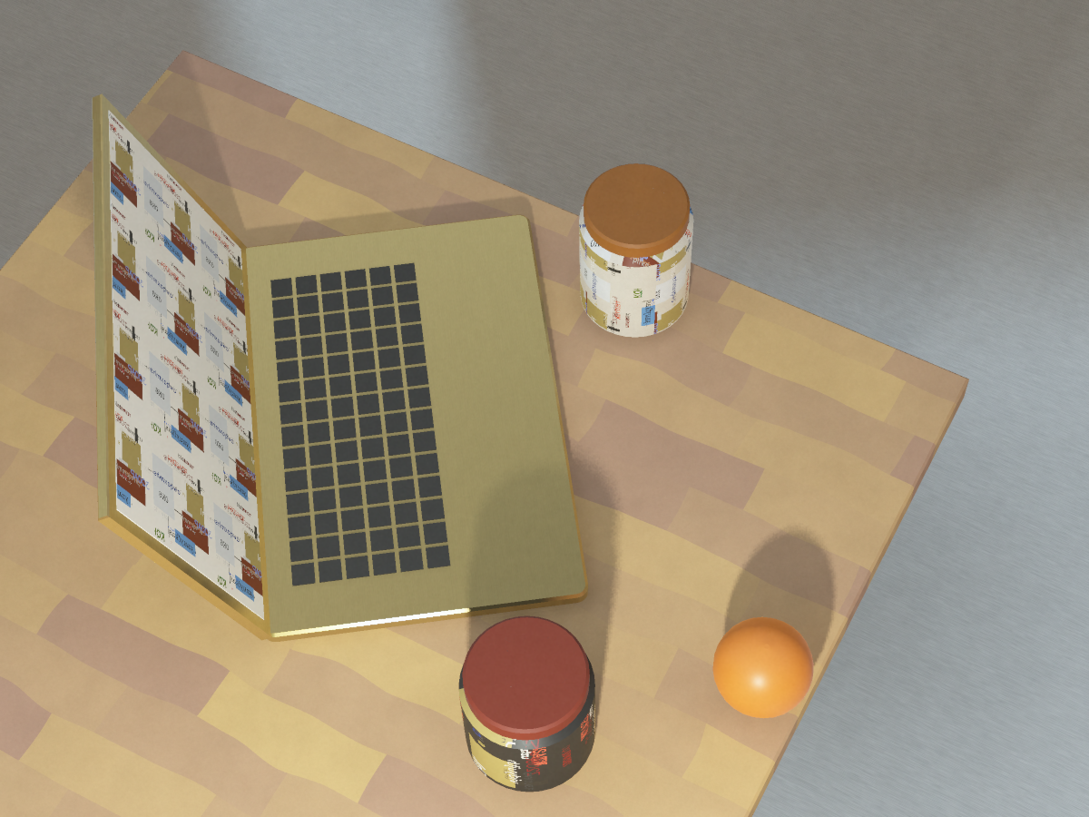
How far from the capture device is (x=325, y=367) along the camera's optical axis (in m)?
1.46

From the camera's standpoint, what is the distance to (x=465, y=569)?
1370 millimetres

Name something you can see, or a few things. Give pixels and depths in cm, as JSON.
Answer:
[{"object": "laptop", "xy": [326, 411], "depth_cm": 144.0}]

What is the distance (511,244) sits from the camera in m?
1.52

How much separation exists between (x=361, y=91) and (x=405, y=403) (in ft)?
3.79

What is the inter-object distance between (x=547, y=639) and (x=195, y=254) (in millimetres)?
405

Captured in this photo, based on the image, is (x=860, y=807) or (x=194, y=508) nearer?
(x=194, y=508)

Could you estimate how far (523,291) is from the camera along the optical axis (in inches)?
58.76

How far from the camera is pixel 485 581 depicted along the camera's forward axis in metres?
1.36

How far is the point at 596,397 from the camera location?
145.6 cm

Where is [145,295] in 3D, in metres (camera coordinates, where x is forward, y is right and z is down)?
(1.321, -0.269, -0.076)

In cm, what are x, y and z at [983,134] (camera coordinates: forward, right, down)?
(245.5, 55.0, -34.3)

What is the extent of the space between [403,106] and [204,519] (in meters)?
1.28

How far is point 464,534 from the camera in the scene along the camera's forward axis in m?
1.39

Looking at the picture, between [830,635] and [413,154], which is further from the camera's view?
[413,154]

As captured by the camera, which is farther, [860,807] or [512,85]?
[512,85]

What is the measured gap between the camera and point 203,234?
4.751 ft

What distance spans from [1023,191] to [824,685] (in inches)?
28.13
